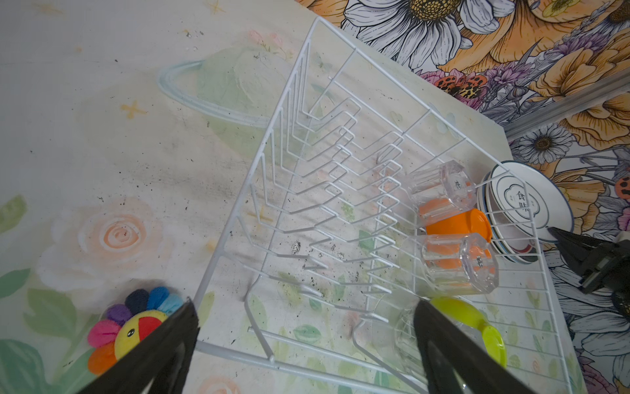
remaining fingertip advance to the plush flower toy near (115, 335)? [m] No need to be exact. About 0.05 m along the axis.
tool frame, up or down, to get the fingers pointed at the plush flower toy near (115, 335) Move down.
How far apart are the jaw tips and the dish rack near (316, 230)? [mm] Estimated at 216 mm.
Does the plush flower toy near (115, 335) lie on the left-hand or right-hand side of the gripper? I'd say left.
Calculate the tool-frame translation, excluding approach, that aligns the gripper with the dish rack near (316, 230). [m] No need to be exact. Shift 0.02 m to the right and 0.10 m down.
